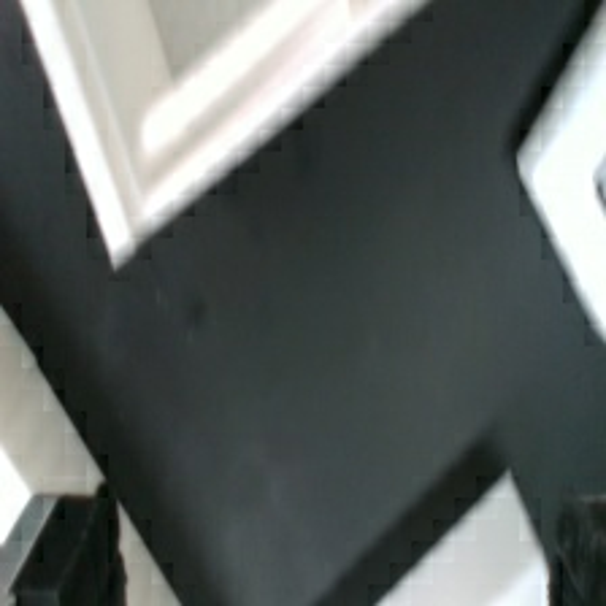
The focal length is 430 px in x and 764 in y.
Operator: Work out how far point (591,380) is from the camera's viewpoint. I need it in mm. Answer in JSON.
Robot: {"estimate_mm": 193}
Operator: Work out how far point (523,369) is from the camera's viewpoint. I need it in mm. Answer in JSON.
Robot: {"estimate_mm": 190}
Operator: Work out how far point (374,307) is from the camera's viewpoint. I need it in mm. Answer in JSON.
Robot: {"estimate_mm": 181}
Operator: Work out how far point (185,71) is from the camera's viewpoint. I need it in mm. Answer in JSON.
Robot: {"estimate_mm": 159}
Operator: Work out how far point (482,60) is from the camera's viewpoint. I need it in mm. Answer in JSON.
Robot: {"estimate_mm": 163}
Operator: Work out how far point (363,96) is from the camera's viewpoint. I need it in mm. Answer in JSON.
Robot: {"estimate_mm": 164}
